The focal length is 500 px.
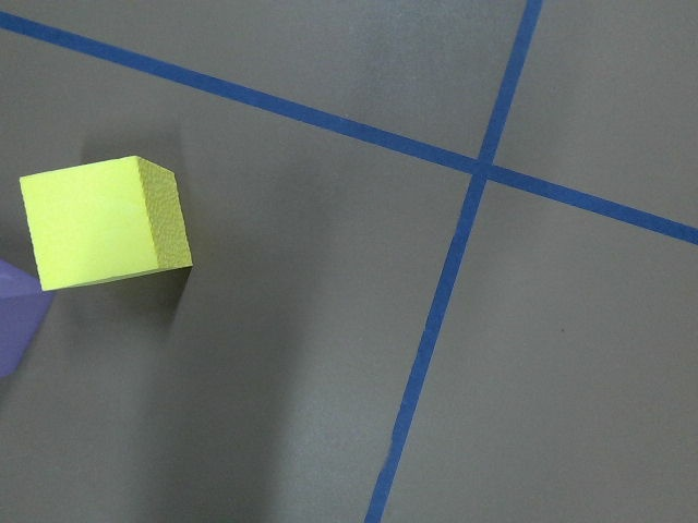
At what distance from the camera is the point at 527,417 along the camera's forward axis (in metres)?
0.328

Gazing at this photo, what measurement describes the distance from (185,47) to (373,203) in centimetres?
15.5

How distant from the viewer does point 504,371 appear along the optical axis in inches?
12.89

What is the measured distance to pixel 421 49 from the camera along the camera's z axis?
0.323 metres

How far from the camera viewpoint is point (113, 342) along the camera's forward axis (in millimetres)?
323

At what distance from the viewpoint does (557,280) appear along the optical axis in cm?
32.7

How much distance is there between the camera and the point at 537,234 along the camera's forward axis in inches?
12.85

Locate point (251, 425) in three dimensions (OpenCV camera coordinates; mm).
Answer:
(-63, 107, 325)

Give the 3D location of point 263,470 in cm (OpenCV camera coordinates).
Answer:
(-5.6, 13.7, 32.6)

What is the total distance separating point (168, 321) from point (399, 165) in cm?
18.0

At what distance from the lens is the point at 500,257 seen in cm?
32.6

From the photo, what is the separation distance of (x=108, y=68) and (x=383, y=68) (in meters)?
0.175

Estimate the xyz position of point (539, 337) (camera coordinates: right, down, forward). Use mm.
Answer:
(124, 51, 328)

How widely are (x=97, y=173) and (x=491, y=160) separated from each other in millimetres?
231

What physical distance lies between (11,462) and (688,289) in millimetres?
455

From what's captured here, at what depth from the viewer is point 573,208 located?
12.85 inches

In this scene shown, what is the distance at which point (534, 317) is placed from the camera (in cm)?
32.7

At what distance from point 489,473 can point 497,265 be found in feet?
0.447
